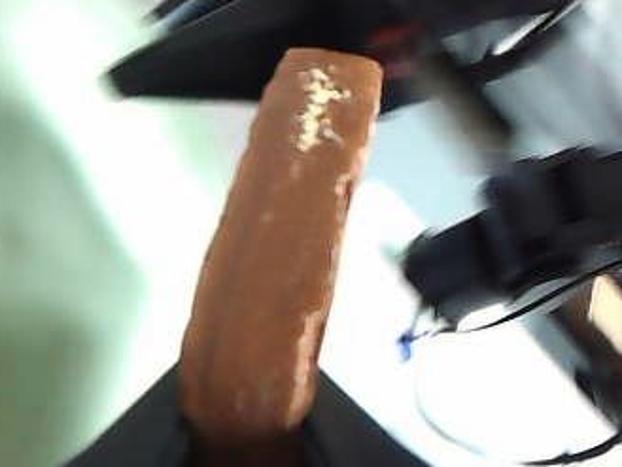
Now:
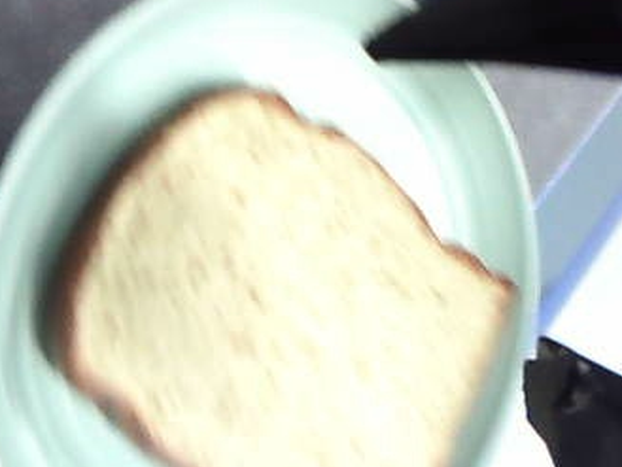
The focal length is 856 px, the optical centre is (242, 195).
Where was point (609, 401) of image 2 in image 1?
on the gripper
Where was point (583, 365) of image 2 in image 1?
on the gripper
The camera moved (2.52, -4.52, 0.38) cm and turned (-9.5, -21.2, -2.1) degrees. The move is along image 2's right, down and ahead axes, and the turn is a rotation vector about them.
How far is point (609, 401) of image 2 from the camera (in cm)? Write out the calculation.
Match in image 1: it moves with the camera, so can't triangulate
Estimated depth ≈ 10.9 cm
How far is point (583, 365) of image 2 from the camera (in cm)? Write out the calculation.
Match in image 1: it moves with the camera, so can't triangulate
Estimated depth ≈ 11.8 cm
